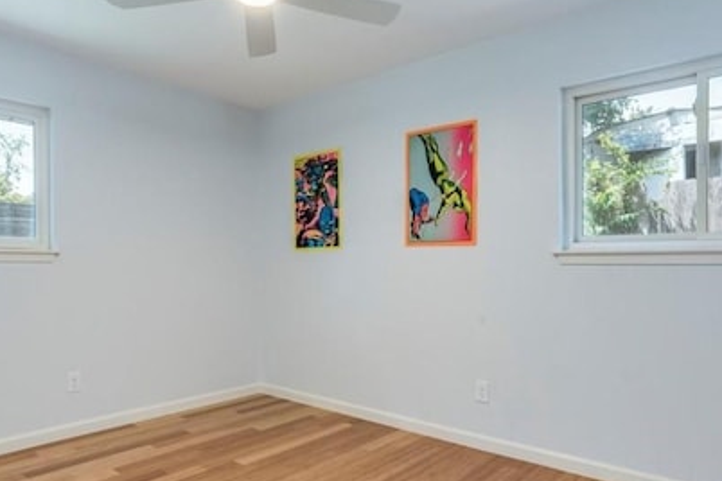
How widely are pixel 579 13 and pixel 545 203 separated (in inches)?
39.7

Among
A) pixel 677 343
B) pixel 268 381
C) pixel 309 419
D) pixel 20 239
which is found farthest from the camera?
pixel 268 381

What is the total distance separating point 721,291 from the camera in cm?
250

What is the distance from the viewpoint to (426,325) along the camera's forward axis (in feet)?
11.3

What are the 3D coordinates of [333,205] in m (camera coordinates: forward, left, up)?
(3.98, 0.22, 0.26)

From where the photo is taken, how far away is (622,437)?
271cm

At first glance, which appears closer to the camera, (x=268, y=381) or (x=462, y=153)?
(x=462, y=153)

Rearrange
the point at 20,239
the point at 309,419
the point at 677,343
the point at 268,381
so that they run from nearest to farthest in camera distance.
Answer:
1. the point at 677,343
2. the point at 20,239
3. the point at 309,419
4. the point at 268,381

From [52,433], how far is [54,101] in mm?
2086

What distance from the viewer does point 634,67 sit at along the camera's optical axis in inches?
109

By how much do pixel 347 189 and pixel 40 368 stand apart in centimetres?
237

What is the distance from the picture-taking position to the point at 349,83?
393cm

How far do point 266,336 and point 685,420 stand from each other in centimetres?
301

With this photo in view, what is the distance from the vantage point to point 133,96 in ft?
12.0

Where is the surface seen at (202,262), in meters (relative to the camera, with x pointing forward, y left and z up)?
(4.04, 1.26, -0.18)

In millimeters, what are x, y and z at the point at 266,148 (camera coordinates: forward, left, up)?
(4492, 821, 784)

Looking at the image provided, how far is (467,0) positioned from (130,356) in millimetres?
3041

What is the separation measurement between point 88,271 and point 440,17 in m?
2.66

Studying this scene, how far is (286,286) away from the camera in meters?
4.30

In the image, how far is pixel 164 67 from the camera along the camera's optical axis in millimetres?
3538

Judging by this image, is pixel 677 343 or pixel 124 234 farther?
pixel 124 234

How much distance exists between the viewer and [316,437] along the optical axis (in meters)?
3.30

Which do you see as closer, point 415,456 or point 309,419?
point 415,456
